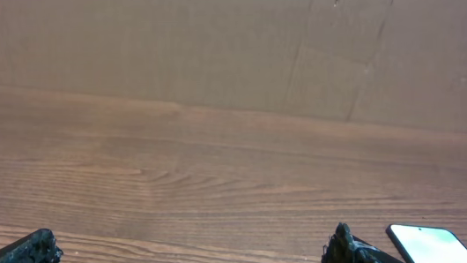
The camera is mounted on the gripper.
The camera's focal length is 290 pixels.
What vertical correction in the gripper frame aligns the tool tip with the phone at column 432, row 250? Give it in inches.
6.7 in down

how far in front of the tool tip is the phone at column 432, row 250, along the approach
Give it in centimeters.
15.9 cm

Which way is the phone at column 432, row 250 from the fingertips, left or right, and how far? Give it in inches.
10.2 in right

